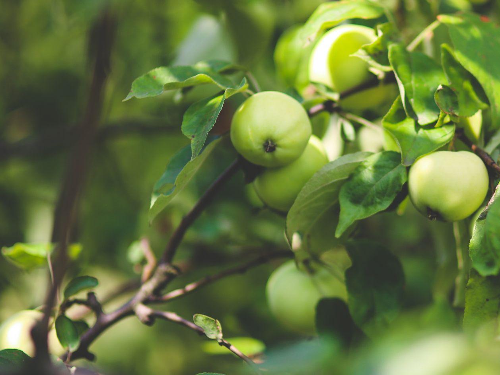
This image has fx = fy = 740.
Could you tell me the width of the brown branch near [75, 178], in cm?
1.1 centimeters
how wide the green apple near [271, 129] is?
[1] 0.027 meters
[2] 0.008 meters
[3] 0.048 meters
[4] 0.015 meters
3
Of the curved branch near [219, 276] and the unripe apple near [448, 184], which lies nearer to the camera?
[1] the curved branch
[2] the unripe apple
2
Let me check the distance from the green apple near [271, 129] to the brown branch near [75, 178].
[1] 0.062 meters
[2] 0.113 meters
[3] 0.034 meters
2
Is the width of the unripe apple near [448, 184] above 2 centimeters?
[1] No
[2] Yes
2
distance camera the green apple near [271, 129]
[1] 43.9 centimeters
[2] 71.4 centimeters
1
